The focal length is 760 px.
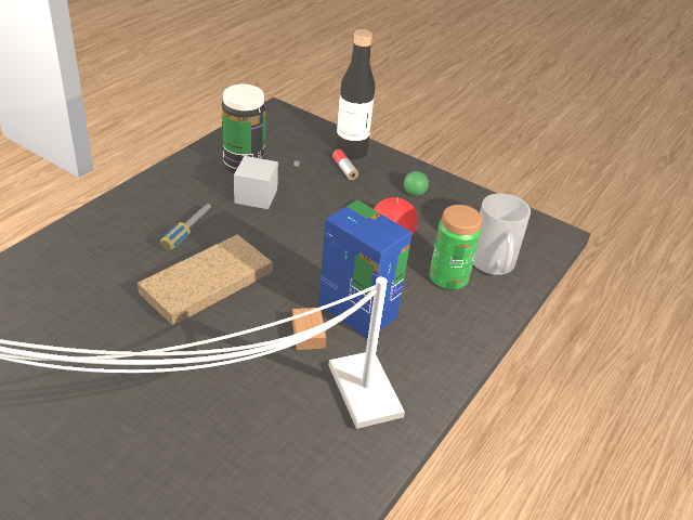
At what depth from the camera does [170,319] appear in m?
1.043

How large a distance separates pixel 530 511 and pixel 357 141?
1.066 m

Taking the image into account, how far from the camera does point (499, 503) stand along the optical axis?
189.3 cm

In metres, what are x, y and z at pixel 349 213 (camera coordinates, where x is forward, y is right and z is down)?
(1.013, 0.004, -0.061)

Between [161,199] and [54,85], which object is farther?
[54,85]

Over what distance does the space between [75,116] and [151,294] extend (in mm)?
1796

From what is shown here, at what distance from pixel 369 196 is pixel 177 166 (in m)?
0.343

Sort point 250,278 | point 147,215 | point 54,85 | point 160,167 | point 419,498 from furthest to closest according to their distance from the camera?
point 54,85, point 419,498, point 160,167, point 147,215, point 250,278

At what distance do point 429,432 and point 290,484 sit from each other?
0.187 metres

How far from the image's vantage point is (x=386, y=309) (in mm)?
1052

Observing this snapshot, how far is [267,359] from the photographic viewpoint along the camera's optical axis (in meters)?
1.016

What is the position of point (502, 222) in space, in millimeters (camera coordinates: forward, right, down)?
(1123, 230, -55)

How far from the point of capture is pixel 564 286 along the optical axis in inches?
100.09

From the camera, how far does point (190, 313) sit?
1.060 m

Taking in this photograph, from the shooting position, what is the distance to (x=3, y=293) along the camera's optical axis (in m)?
1.069

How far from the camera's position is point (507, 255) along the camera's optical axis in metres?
1.119

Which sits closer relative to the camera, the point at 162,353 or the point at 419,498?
the point at 162,353
